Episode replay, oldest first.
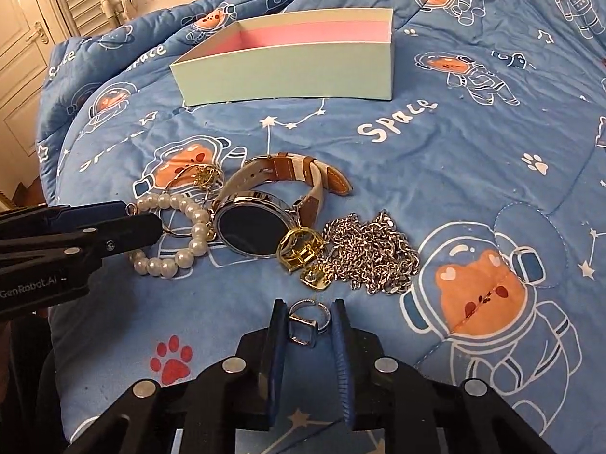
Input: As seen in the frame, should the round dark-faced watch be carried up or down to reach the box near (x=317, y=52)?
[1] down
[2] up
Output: [2] up
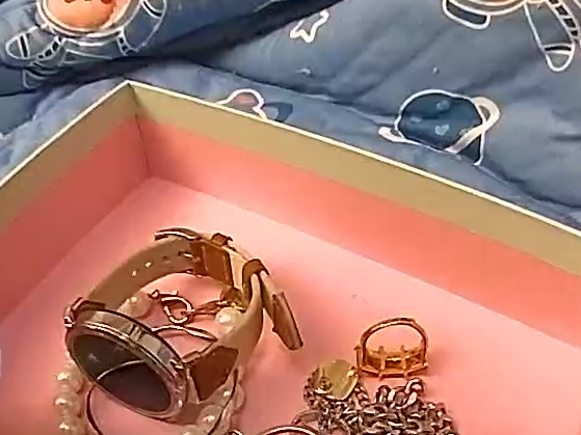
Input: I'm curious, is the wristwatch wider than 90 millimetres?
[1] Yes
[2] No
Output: [2] No
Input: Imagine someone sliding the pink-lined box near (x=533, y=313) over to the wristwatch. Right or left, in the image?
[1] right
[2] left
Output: [2] left
